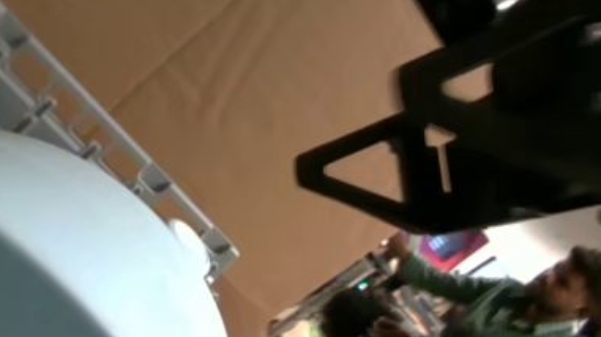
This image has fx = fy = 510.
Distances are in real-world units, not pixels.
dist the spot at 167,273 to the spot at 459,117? 10.9 centimetres or so.
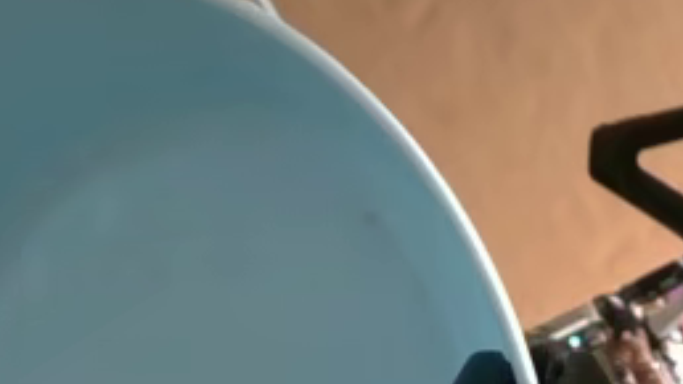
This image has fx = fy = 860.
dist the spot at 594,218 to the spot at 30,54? 66.0 centimetres or so.
